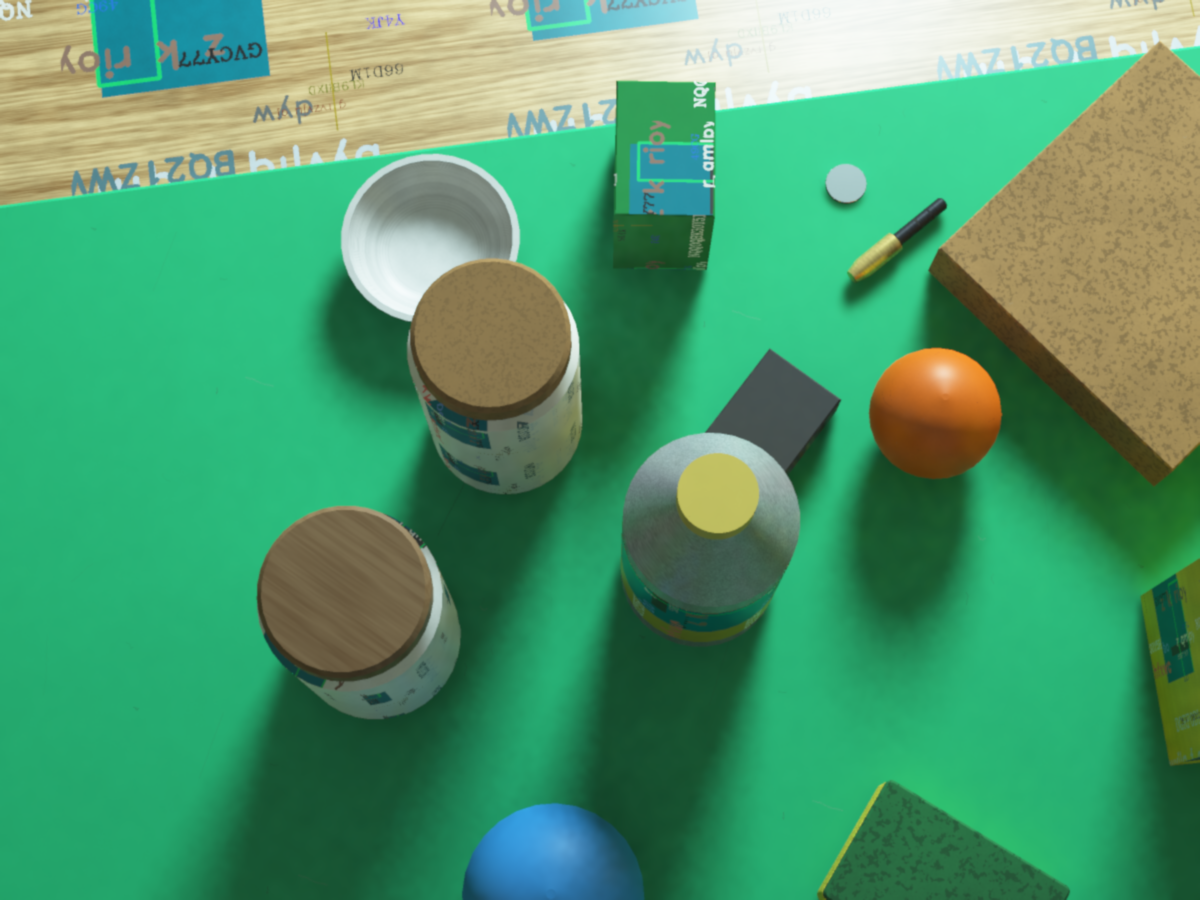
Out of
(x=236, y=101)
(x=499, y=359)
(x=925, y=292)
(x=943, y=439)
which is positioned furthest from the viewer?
(x=236, y=101)

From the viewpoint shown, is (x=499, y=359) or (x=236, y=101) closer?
(x=499, y=359)

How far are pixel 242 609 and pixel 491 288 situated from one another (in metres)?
0.208

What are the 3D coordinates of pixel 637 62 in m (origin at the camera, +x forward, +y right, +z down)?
(1.697, 0.031, -0.325)

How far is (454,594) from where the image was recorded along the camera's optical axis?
891 millimetres

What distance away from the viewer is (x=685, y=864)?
2.833 feet

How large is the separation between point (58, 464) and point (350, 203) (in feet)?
0.575

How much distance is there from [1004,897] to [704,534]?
0.217 meters

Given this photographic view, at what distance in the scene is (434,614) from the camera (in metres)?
0.779

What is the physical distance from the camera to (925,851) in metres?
0.836

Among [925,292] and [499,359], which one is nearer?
[499,359]

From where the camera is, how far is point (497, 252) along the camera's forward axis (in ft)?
3.013

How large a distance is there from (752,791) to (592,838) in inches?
3.75

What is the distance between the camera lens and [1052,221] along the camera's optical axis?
898mm

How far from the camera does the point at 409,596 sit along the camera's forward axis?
2.501 feet

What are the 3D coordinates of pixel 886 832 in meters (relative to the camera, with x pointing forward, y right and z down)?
(0.838, 0.119, 0.158)

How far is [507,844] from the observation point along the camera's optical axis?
31.64 inches
